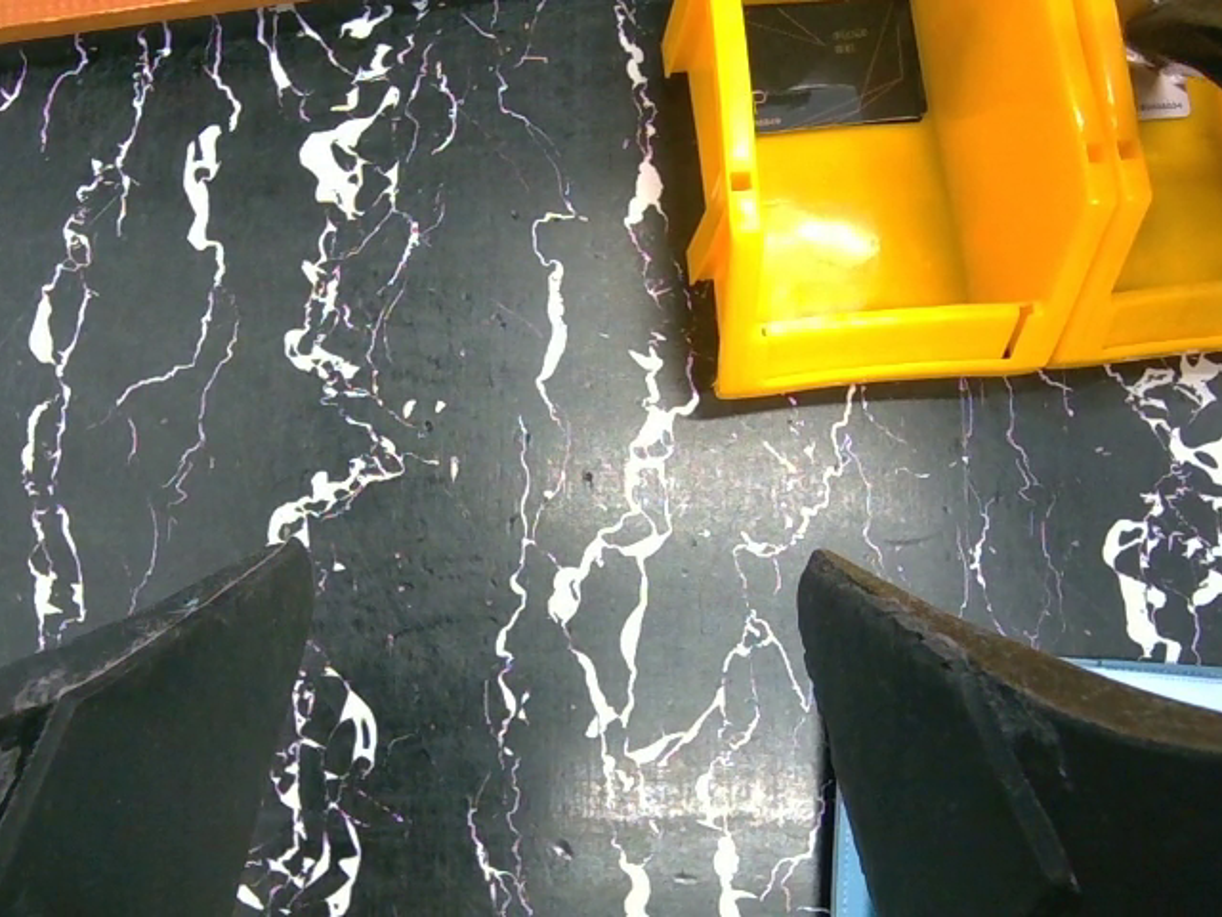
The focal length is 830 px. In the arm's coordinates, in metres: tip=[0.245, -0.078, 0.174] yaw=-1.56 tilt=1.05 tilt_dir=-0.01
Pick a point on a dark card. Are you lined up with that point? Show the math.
Dark card: pixel (831, 48)
Where the gripper would land if it went straight down: (539, 587)
Gap right in the image ≈ 0.117 m
Gap up in the image ≈ 0.219 m
Image right, in the arm's axes = (cos(yaw), sin(yaw)) = (cos(-1.56), sin(-1.56)) = (0.011, -1.000)
Image up, in the arm's axes = (-sin(yaw), cos(yaw)) = (1.000, 0.011)
Move = gap right × image right + gap up × image up = 0.117 × (0.011, -1.000) + 0.219 × (1.000, 0.011) = (0.220, -0.115) m
New position = tip + move = (0.245, -0.078) + (0.220, -0.115) = (0.465, -0.193) m
Distance to move = √(0.220² + (-0.115)²) = 0.248 m
Lined up (within 0.02 m)? 0.248 ≥ 0.02, so no
